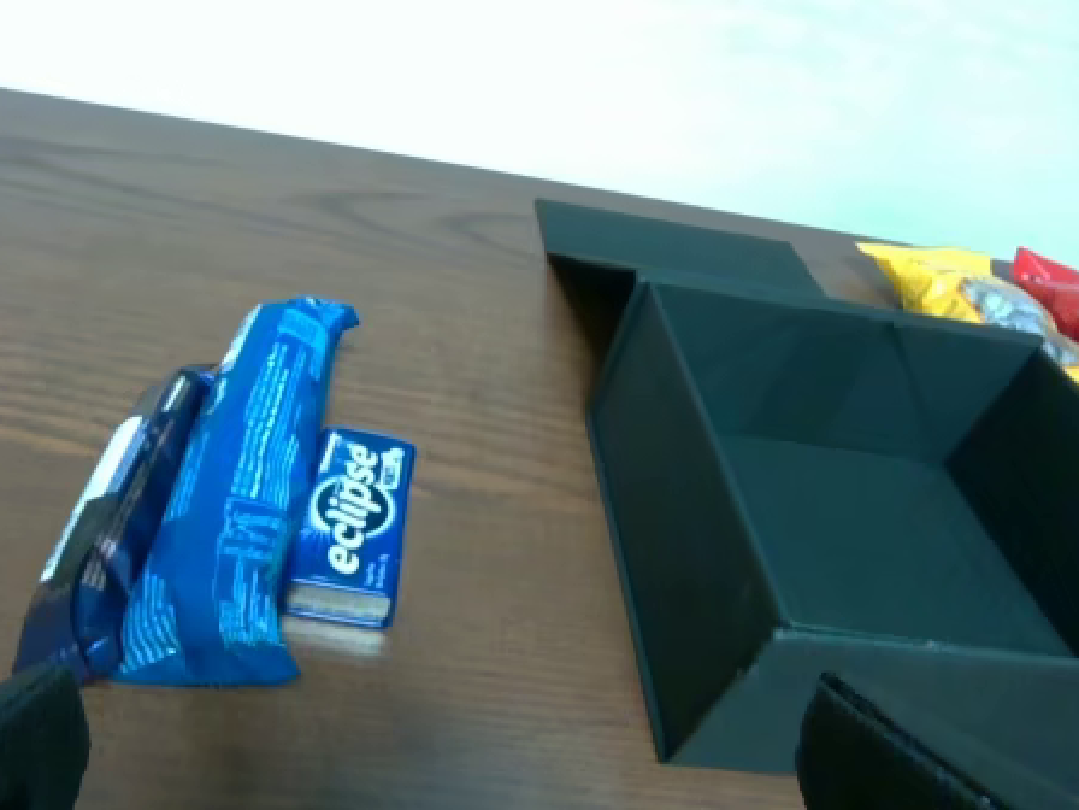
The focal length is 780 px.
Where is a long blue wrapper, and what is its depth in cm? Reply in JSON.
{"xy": [203, 625], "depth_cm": 23.3}
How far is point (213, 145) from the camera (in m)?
0.545
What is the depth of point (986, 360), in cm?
36.9
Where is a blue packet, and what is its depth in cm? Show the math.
Pixel: (348, 550)
Edge pixels: (304, 519), (402, 534)
Apparent size = sqrt((402 - 304)^2 + (534 - 519)^2) = 99 px
Real size: about 3.5 cm
Depth = focal length * real size / apparent size = 780 * 3.5 / 99 = 27.6 cm
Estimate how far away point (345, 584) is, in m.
0.264
